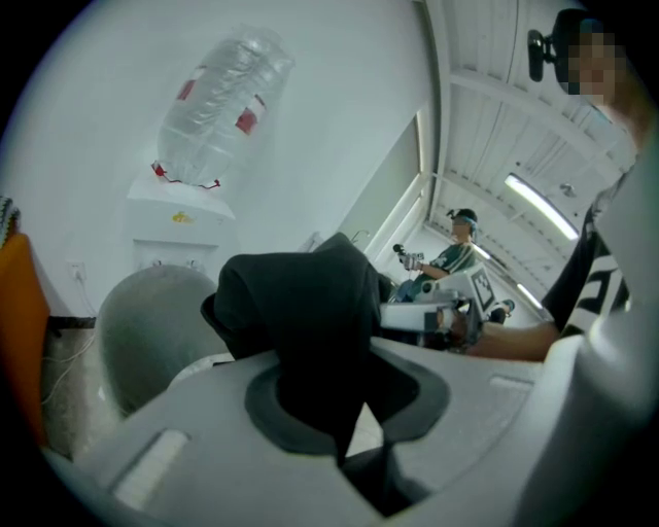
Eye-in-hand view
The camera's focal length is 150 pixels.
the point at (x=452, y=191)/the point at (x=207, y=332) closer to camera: The point at (x=207, y=332).
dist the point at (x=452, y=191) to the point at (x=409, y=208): 116.1 cm.
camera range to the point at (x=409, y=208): 339.3 cm.
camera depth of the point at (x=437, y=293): 20.7 cm.
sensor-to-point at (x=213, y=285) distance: 30.3 cm.
